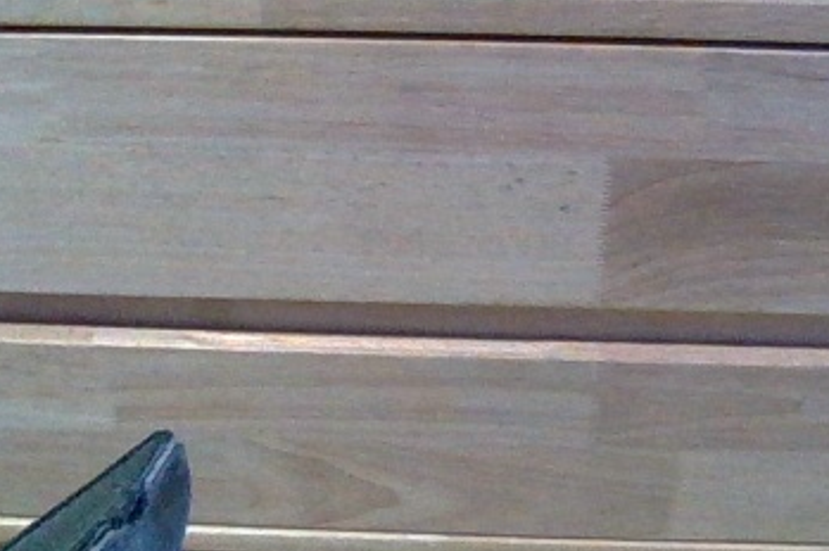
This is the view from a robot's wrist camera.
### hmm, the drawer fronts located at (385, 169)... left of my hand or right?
Left

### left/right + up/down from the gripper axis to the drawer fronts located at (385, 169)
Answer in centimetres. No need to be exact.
5 cm left and 10 cm down

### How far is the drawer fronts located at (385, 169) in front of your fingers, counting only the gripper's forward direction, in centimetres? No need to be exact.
About 32 cm

